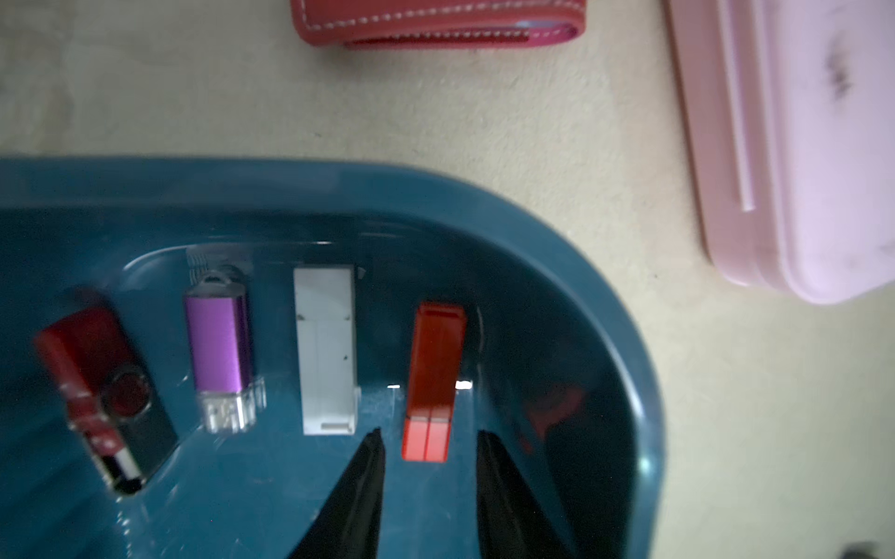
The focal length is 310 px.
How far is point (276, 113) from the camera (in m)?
0.089
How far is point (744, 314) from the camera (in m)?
0.114
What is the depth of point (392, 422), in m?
0.113
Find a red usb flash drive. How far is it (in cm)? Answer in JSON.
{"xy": [436, 358], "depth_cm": 10.1}
